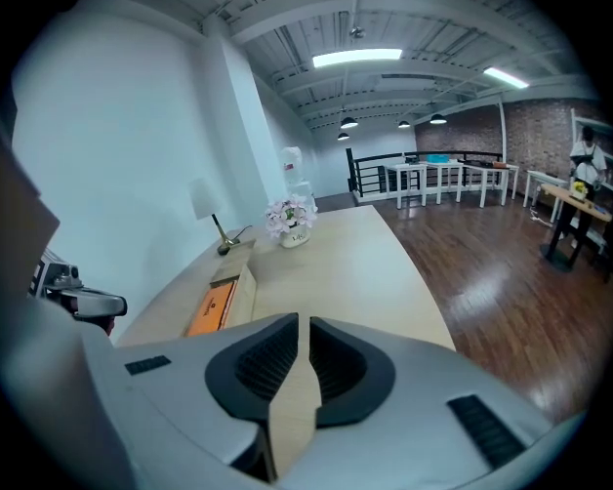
does the pack at (205, 309) sit further than 0.2 m away from the lens
yes
Does the camera see the point at (281, 341) from a shorter distance than the point at (386, 141)?
yes
depth of the point at (277, 319)
I need it in metres.
~0.09 m
Based on this photo, what's the distance between the point at (386, 141) and the point at (277, 319)? I need it in metres.
~6.23 m
camera to the point at (396, 143) distance pls
I need it in metres.
~4.16 m
What depth does the camera see the point at (356, 148) at? I need it in metres.
~4.60 m
Please determine how far apart the pack at (205, 309) and the point at (371, 187) are. I need it in metres.
~4.32 m
